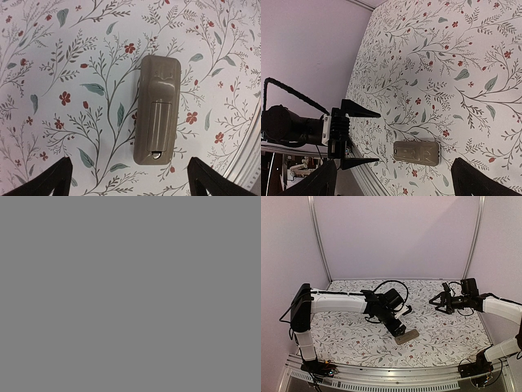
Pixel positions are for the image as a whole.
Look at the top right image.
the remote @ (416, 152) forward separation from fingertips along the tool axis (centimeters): 13.2
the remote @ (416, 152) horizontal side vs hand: right
